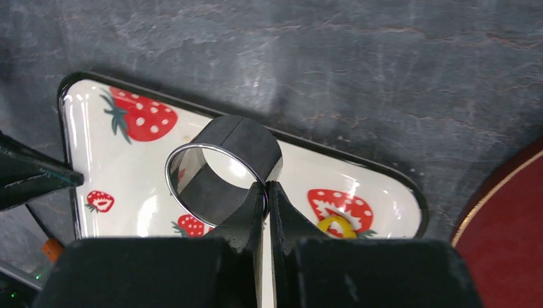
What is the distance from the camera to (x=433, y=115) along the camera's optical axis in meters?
0.20

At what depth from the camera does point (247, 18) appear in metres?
0.21

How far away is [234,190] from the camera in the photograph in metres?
0.18

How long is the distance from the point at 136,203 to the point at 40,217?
7.48 inches

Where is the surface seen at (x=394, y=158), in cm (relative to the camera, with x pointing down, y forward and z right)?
(0.2, 21.4, 9.7)

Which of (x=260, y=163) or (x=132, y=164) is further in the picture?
(x=132, y=164)

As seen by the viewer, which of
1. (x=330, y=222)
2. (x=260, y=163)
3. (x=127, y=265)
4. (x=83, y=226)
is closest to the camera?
(x=127, y=265)

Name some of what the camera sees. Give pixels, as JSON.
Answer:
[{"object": "metal ring cutter", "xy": [224, 160]}]

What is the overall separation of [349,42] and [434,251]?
0.615ft

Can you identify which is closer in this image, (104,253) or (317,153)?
(104,253)

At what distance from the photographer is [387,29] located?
184 mm

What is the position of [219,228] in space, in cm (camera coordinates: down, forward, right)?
(2.2, 8.5, -1.6)

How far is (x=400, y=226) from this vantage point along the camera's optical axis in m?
0.22

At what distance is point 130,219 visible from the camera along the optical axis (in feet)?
1.07

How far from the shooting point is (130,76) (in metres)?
0.26

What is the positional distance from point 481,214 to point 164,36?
0.949 ft

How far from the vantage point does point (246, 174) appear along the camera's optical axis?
17.6 cm

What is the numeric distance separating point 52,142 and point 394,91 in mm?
366
